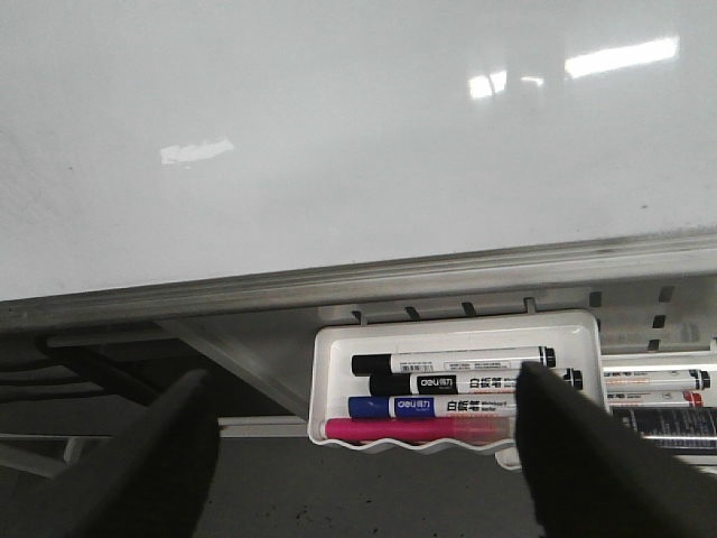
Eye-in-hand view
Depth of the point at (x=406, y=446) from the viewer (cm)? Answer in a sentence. The range from the camera to the point at (x=406, y=446) is 38.1cm.
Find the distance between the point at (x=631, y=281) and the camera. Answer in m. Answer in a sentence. The camera is separated from the point at (x=631, y=281) by 0.227m.
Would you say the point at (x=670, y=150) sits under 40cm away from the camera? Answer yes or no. Yes.
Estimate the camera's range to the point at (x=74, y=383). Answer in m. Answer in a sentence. Measured from the camera, the point at (x=74, y=383) is 0.559m away.
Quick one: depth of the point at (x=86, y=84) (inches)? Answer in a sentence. The camera is separated from the point at (x=86, y=84) by 10.6in.
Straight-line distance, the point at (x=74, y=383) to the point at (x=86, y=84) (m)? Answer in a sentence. A string stretched from the point at (x=74, y=383) to the point at (x=86, y=84) would measure 0.392m.
